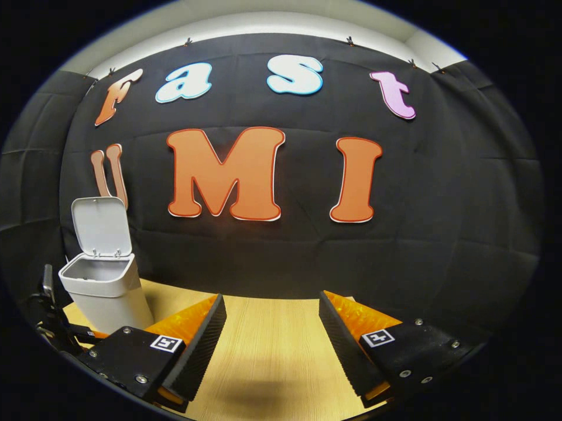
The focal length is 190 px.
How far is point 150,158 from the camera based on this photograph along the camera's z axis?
0.453 m

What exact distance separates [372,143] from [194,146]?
50.1 centimetres

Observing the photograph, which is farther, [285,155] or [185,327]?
[285,155]

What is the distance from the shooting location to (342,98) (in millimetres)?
447

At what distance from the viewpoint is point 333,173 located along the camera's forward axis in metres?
0.482

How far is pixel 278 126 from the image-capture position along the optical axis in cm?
45.6

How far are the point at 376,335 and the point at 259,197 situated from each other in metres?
0.447

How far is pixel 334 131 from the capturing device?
1.513 feet

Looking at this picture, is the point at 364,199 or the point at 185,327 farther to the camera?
the point at 364,199

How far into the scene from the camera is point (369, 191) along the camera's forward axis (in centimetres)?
48.7

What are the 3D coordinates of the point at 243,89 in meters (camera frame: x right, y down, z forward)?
(-0.101, -0.404, 0.437)

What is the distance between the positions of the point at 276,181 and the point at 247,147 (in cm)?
12.7

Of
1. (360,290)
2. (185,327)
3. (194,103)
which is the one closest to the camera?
(185,327)

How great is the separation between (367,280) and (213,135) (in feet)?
2.304

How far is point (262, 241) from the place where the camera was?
1.693ft

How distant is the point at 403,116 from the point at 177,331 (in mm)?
751

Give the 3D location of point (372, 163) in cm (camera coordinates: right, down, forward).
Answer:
(25.8, -15.0, 47.3)

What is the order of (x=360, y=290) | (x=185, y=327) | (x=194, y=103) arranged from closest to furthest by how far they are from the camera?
1. (x=185, y=327)
2. (x=194, y=103)
3. (x=360, y=290)

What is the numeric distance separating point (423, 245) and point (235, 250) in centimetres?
65.9

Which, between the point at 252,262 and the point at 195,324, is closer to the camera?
the point at 195,324

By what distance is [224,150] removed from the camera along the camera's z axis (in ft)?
1.524

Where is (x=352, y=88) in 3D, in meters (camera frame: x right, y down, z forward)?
(0.235, -0.434, 0.442)

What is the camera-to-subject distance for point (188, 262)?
526mm
